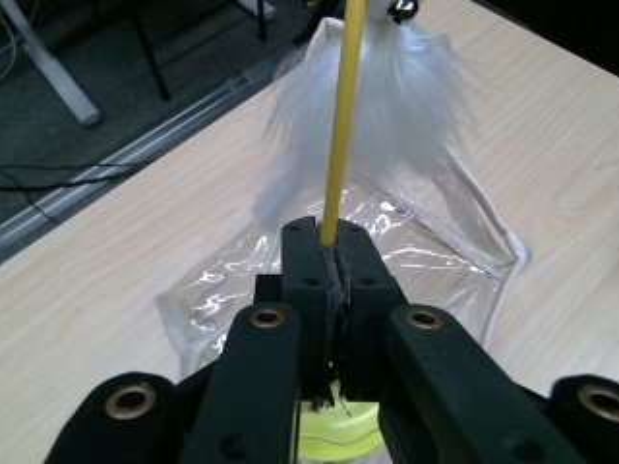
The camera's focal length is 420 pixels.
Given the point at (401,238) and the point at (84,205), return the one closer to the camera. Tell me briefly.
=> Going with the point at (401,238).
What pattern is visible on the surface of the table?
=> A light wood grain
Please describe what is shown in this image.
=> A black gripper holds a thin yellow rod above a light wooden table, on which lie a clear plastic pouch with pale edging and a fluffy white object.
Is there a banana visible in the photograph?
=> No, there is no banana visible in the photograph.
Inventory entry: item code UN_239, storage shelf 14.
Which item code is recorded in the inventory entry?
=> The item code recorded in the inventory entry is UN_239.
